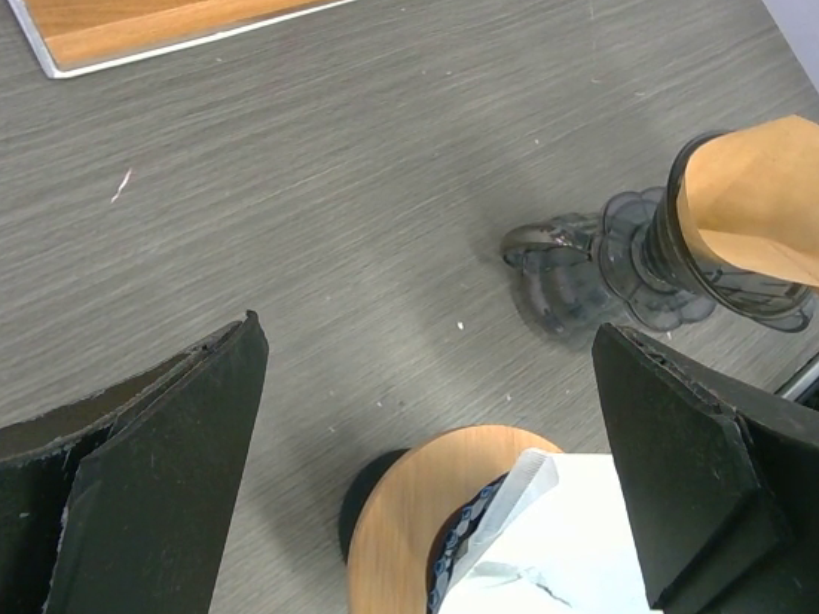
1. Should the end effector go left or right so it's aligned with the brown filter at (782, 202)? Reply in plain English.
That's right.
2. How much reach is still needed along the approach axis to get level with the brown filter at (782, 202), in centimetres? Reply in plain English.
13.1 cm.
